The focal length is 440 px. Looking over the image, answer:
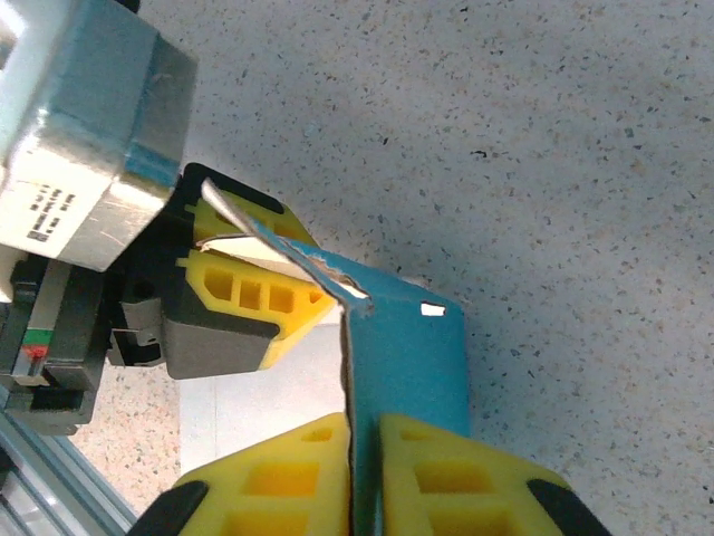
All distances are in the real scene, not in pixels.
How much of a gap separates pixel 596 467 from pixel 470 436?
57 mm

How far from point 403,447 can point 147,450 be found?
286 mm

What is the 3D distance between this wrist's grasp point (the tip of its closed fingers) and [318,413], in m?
0.164

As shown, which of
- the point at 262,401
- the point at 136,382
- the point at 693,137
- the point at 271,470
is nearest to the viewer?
the point at 271,470

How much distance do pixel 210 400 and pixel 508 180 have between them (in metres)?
0.221

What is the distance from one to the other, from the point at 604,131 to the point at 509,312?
0.095 meters

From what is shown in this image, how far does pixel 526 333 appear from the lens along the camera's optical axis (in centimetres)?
21.0

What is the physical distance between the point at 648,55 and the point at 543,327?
0.434 feet

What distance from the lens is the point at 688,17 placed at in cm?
19.0

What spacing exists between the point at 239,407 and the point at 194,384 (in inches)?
1.46

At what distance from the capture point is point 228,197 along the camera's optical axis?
156 mm

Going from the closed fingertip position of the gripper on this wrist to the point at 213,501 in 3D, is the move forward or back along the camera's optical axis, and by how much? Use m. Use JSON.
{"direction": "back", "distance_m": 0.035}

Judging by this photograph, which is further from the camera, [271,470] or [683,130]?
[683,130]

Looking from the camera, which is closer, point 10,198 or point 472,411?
point 10,198

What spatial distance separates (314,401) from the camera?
0.250 meters

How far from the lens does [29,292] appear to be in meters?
0.115

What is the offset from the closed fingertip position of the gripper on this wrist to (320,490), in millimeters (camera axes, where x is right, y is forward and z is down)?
(-7, -32, -4)

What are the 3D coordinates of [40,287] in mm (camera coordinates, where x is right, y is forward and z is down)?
(-84, 114, 4)

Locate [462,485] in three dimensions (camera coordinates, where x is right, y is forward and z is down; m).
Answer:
(0.017, 0.071, 0.035)

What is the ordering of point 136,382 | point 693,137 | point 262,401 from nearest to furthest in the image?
1. point 693,137
2. point 262,401
3. point 136,382

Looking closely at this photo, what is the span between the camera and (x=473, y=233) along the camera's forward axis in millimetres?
221

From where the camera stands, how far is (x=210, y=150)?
28.8 cm

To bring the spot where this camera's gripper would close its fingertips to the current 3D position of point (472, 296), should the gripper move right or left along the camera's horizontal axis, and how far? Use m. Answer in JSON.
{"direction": "right", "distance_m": 0.056}

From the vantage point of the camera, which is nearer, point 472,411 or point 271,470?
point 271,470

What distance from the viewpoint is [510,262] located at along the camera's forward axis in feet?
0.702

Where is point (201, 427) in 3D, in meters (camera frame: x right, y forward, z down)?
(-0.101, 0.280, 0.100)

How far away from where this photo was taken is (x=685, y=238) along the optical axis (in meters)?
0.187
